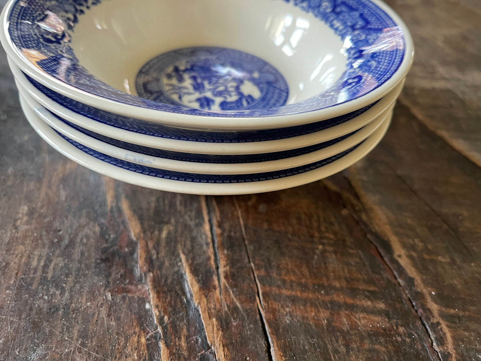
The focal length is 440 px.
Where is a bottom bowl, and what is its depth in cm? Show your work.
Location: (202, 181)
Edge pixels: (32, 126), (364, 155)
Size in pixels = √((364 − 32)² + (155 − 126)²) = 333 px
True size ≈ 14.4 cm
Distance from the camera = focal length × true size ÷ size in pixels = 440 × 14.4 ÷ 333 = 19.0 cm
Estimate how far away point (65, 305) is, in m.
0.179
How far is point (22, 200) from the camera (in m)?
0.211
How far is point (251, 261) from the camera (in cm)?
20.3
